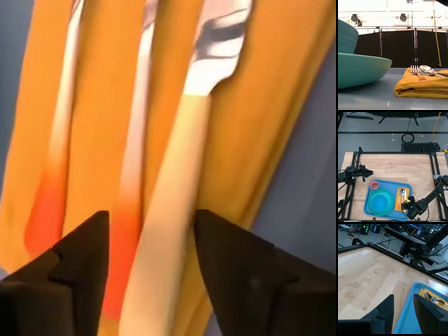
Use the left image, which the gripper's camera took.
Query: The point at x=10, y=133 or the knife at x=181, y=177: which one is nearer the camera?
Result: The knife at x=181, y=177 is nearer.
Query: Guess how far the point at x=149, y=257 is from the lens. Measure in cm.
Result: Estimated at 11cm.
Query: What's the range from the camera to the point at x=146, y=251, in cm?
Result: Its depth is about 11cm.
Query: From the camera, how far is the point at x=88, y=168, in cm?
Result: Maybe 13cm.
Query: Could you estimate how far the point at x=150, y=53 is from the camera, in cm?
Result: It's about 12cm away.
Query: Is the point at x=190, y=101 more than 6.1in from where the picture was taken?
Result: No.
